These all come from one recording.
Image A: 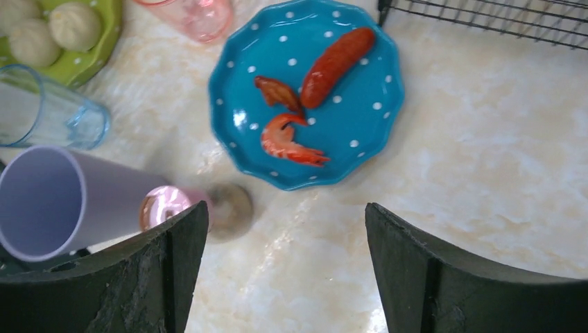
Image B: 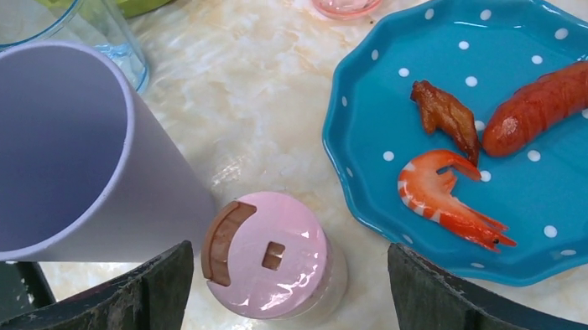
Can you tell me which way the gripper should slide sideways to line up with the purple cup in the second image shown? left
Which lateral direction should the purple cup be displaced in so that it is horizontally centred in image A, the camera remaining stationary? right
